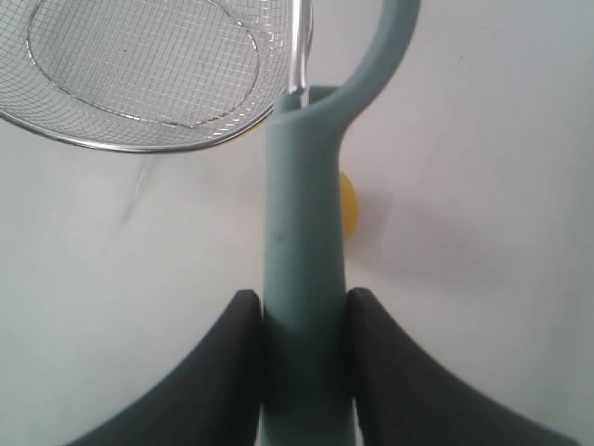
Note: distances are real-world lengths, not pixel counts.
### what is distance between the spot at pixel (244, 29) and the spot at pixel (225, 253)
19.5 centimeters

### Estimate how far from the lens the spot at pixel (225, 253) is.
36.2 centimeters

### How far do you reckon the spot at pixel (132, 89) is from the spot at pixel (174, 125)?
5.3 centimeters

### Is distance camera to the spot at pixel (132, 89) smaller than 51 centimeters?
Yes

